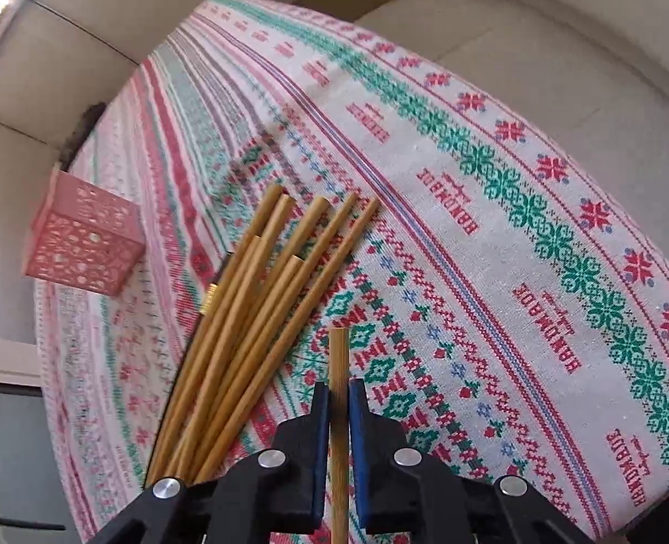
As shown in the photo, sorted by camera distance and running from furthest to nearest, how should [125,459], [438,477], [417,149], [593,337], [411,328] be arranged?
[125,459]
[417,149]
[411,328]
[593,337]
[438,477]

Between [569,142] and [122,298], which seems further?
[569,142]

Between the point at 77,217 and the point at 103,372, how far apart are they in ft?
0.469

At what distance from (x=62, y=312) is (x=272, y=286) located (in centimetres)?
37.7

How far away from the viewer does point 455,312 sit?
0.127m

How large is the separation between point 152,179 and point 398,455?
322 millimetres

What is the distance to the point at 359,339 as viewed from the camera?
14.4cm

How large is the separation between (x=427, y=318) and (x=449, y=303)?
0.010m

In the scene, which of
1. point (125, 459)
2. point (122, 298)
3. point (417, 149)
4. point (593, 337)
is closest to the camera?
point (593, 337)

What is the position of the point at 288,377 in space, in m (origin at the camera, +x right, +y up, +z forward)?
(-0.023, -0.051, 0.158)

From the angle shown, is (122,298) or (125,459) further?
(122,298)

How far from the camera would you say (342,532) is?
10.4 cm

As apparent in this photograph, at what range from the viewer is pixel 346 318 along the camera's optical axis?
0.150m

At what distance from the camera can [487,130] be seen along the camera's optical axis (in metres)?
0.141

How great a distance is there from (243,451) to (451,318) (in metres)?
0.126

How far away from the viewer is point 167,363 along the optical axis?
204 millimetres

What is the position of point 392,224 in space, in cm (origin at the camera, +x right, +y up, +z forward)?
(2.6, 2.2, 15.2)

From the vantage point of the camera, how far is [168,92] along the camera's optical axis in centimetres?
34.9

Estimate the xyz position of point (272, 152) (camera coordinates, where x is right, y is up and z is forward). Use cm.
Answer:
(-3.9, 7.7, 20.6)

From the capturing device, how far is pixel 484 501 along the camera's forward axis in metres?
0.056

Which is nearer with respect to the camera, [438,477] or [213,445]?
[438,477]

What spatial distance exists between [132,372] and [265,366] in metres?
0.144

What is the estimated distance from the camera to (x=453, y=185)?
142mm
